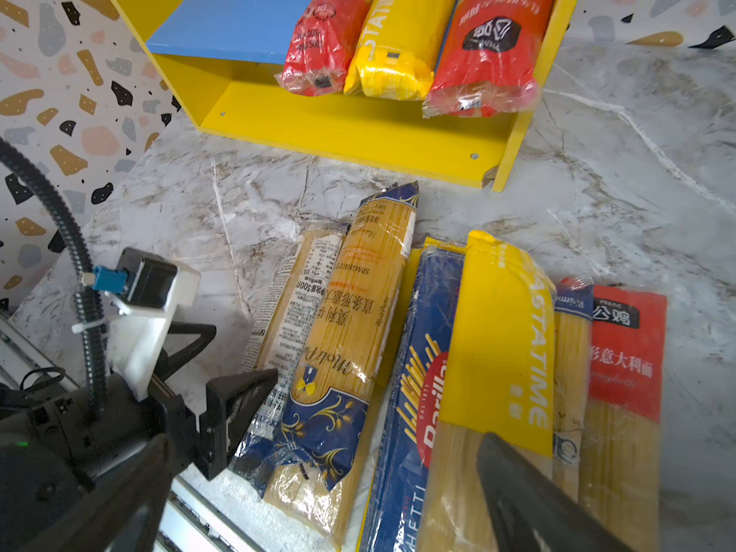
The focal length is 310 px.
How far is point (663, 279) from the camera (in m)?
0.302
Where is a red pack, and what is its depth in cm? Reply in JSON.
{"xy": [329, 25], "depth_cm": 27.0}
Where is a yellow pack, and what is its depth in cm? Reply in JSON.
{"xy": [500, 363], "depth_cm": 22.9}
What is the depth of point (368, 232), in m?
0.328
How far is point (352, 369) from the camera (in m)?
0.276
